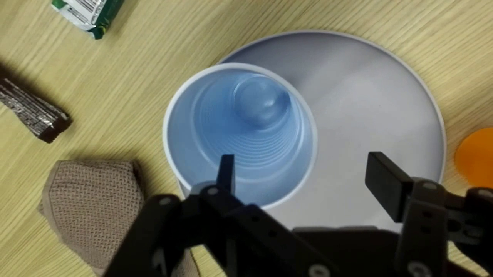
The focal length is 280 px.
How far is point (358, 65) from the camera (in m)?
0.253
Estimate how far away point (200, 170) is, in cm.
19.3
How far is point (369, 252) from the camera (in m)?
0.084
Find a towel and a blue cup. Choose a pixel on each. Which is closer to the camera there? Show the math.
Towel: at (93, 208), depth ≈ 30.3 cm
Blue cup: at (242, 136), depth ≈ 26.4 cm
Comparison: 26.4 < 30.3
Closer: blue cup
